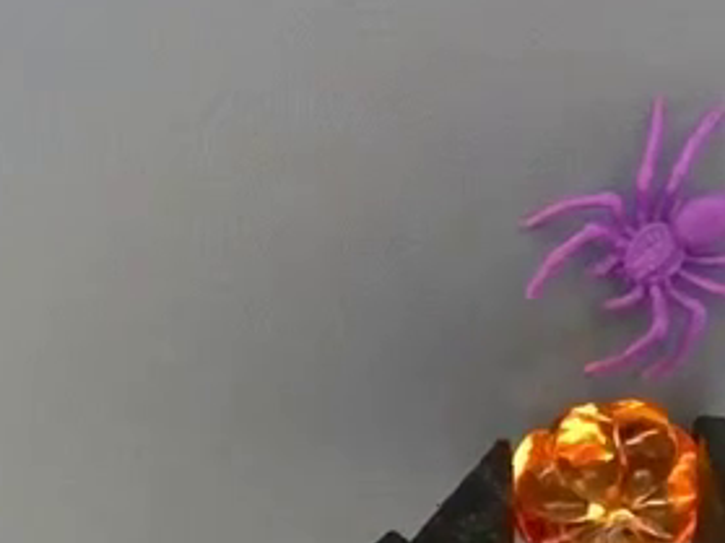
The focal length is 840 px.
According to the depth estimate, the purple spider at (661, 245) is 10.0 cm from the camera.
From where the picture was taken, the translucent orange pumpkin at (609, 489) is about 9.4 cm away.
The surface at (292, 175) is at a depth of 10.8 cm.
